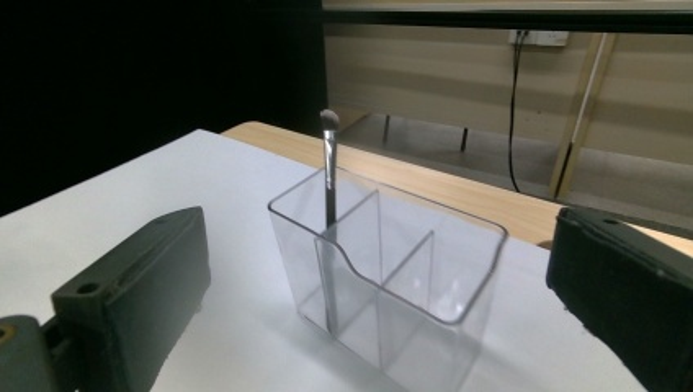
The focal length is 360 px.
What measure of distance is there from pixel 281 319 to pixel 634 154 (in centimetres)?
137.6

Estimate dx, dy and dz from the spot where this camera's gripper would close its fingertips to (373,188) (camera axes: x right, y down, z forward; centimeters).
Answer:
(0.9, -1.1, 12.0)

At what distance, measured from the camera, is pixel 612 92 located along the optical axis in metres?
1.124

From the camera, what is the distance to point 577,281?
8.0cm

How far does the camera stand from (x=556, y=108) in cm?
123.6

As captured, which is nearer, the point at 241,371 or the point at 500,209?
the point at 241,371

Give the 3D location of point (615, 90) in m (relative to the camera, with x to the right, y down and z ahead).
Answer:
(0.854, -0.332, 1.117)

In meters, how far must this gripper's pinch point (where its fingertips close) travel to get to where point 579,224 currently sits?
0.055

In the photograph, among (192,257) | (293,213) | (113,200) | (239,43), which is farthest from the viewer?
(239,43)

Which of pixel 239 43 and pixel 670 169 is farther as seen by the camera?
pixel 670 169

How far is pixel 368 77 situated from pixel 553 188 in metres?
0.907

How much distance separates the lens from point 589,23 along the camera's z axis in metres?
0.761

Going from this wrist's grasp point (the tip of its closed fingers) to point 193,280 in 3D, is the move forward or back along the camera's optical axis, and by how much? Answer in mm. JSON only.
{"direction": "back", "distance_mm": 32}

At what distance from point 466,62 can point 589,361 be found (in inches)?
50.88

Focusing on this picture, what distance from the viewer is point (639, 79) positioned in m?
1.065

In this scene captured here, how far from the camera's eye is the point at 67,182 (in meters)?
0.839

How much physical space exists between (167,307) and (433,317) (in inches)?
4.81

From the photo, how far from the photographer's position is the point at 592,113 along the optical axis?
1185 mm

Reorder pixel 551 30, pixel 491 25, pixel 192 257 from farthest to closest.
pixel 491 25
pixel 551 30
pixel 192 257

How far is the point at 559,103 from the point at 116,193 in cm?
132.7

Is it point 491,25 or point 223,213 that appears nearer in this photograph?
point 223,213

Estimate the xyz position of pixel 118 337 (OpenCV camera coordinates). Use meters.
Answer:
(-0.037, 0.023, 0.057)

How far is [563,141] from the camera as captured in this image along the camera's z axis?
4.203ft

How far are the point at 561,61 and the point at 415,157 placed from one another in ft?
2.566

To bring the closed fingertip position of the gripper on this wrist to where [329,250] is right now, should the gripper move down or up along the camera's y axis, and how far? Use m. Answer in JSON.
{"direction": "down", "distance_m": 0.023}

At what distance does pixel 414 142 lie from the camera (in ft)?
6.358

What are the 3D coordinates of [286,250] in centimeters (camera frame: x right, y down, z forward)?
(-3.8, 3.6, 22.8)
